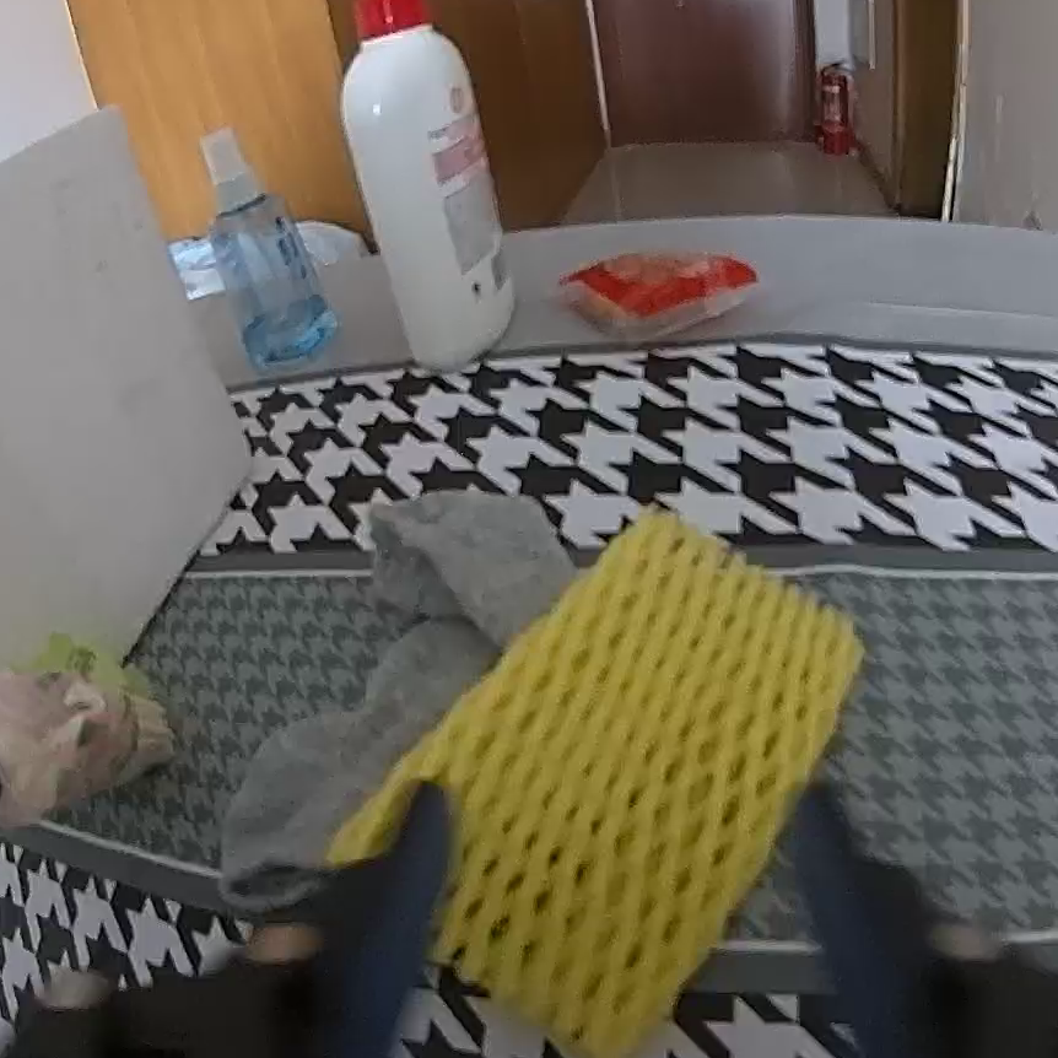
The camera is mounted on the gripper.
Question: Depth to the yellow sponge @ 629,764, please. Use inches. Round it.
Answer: 6 inches

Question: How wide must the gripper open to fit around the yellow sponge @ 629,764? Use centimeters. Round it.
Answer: 7 centimeters

